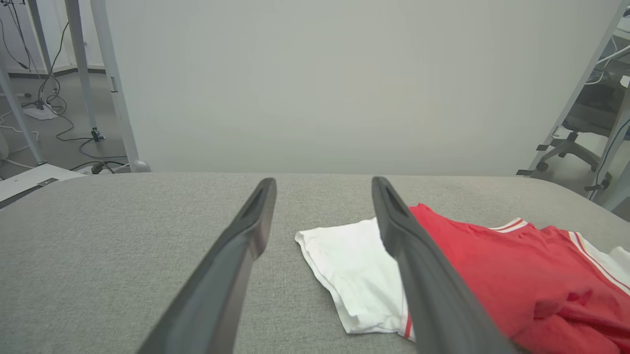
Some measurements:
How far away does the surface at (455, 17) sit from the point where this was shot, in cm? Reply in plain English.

Approximately 48.5 cm.

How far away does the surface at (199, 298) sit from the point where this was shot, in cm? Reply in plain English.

Approximately 5.9 cm.

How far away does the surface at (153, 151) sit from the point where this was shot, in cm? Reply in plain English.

Approximately 57.4 cm.

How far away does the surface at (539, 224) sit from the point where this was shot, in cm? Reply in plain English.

Approximately 36.3 cm.

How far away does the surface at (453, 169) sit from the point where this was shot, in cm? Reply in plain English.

Approximately 67.7 cm.

